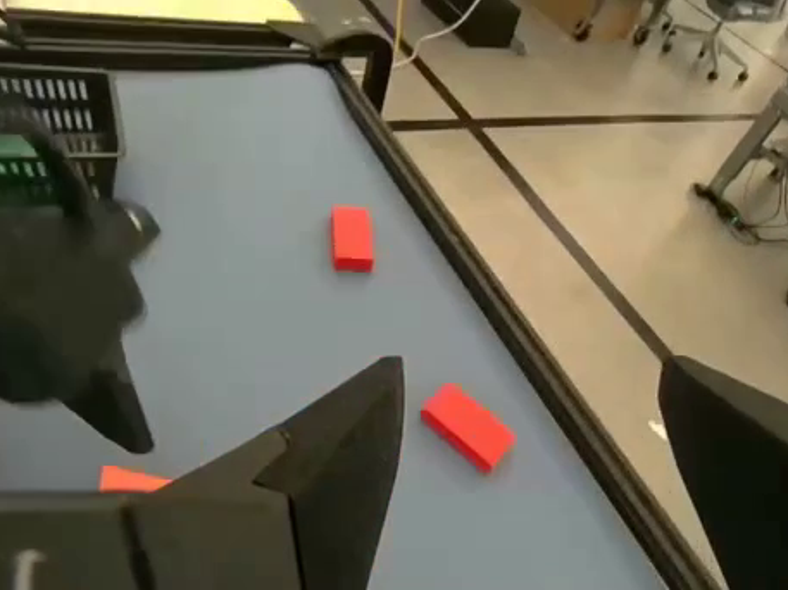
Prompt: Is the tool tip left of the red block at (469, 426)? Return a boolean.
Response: False

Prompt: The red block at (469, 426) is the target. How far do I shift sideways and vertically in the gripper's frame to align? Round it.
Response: 2 centimeters left and 16 centimeters down.

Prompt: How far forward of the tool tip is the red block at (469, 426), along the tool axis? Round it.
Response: 21 centimeters.

